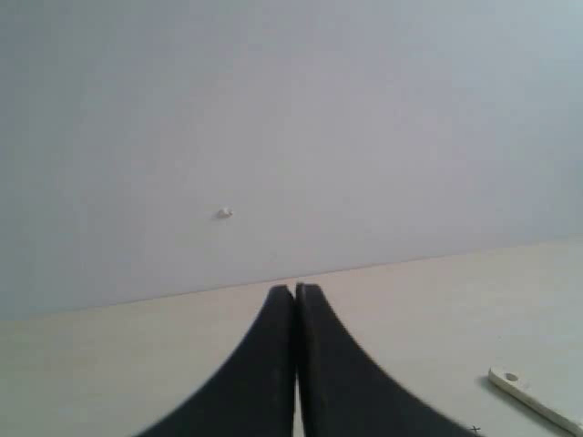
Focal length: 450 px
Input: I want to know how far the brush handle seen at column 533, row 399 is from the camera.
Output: 45.5 cm.
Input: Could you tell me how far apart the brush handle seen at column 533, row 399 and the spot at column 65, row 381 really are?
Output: 50.2 cm.
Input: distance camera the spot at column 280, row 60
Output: 65.5 cm.
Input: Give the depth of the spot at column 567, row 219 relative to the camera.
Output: 89.7 cm.
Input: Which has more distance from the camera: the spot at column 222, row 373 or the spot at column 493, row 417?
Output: The spot at column 493, row 417.
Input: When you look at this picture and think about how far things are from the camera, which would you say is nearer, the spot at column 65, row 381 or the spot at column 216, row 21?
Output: The spot at column 65, row 381.
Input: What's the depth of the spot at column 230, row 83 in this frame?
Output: 64.5 cm.
